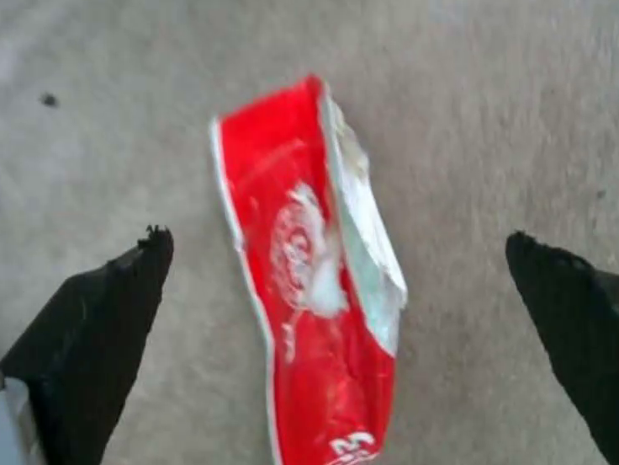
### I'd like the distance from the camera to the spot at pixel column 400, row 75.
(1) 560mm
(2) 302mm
(2) 302mm

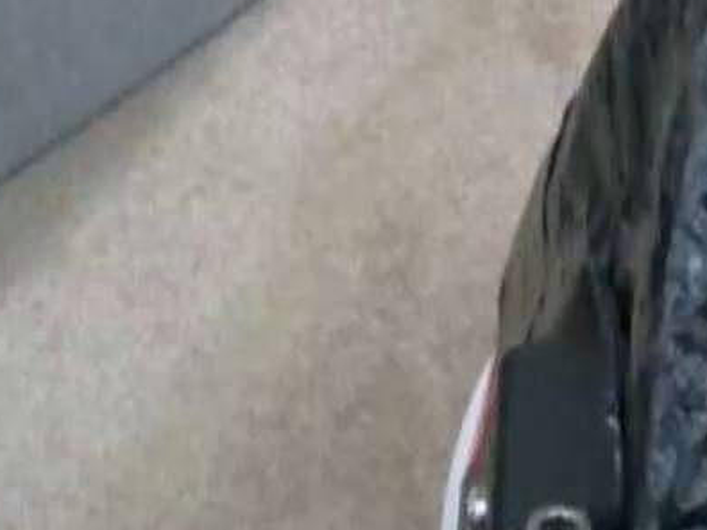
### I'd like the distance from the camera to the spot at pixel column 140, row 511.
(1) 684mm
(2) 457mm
(2) 457mm

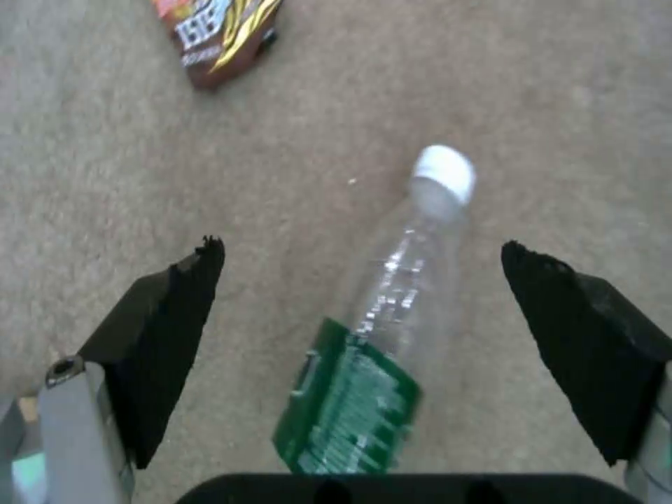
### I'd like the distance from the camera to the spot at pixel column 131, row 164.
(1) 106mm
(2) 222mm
(2) 222mm

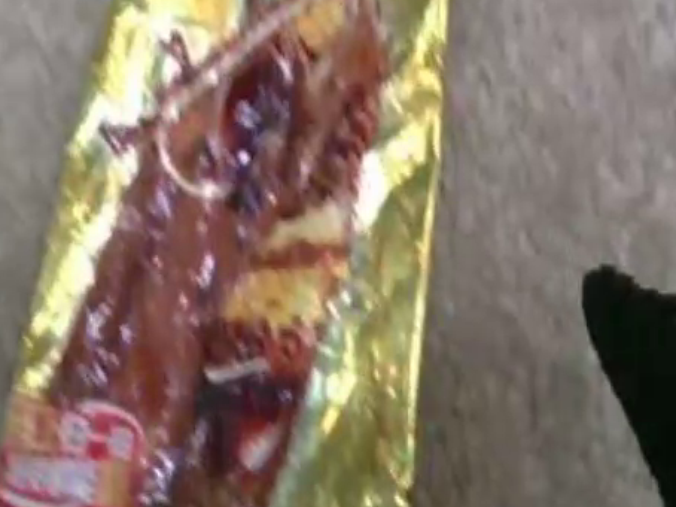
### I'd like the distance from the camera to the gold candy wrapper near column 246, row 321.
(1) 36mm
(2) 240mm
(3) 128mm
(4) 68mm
(3) 128mm

